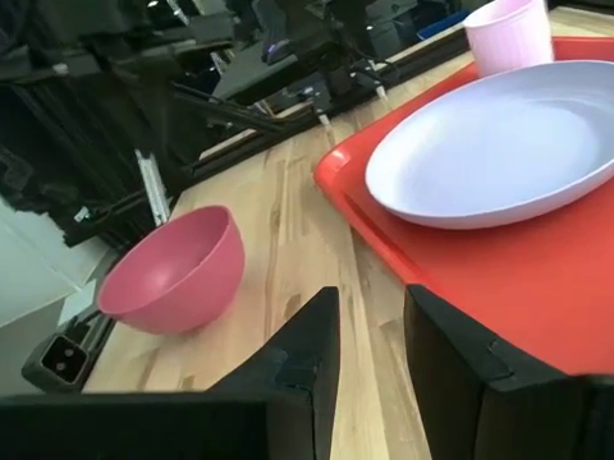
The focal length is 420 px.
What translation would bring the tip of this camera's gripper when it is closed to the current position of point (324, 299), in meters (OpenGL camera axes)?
(-0.013, 0.003, 0.013)

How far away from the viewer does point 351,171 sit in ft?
1.732

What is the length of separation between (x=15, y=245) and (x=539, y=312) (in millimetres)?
3167

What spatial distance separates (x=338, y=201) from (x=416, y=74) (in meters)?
0.373

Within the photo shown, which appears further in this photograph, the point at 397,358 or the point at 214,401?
the point at 397,358

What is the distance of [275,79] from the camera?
1.067 m

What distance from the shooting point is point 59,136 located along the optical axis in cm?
272.0

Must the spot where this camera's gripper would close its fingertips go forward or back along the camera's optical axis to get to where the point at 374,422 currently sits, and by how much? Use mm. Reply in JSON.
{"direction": "forward", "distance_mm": 147}

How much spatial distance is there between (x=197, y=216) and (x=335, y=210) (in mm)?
159

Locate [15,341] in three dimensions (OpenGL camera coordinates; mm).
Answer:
(-1868, -722, -2755)

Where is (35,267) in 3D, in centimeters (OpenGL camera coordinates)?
(-178.1, -24.9, -281.2)

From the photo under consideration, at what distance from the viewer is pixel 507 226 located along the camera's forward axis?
32.4cm

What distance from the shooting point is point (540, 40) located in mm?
453

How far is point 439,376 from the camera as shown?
0.245 feet

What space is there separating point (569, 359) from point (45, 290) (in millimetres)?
3325

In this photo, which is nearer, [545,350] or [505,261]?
[545,350]

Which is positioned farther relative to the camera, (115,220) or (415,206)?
(115,220)

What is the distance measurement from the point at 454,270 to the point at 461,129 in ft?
0.726

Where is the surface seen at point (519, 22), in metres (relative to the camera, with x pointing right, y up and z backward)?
(0.233, 0.227, -0.437)

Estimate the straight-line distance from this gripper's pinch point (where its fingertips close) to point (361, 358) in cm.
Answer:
20.6

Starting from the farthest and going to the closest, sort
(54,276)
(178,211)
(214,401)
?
(54,276) → (178,211) → (214,401)

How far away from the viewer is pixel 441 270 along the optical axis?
12.75 inches

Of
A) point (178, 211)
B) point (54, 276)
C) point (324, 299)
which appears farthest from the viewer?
point (54, 276)

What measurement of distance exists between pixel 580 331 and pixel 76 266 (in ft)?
10.761

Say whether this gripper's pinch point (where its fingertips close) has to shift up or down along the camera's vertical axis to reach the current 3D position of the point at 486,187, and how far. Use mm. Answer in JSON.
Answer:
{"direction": "up", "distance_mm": 58}

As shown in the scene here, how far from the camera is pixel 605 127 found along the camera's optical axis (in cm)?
34.3

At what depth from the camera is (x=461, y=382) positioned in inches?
2.55
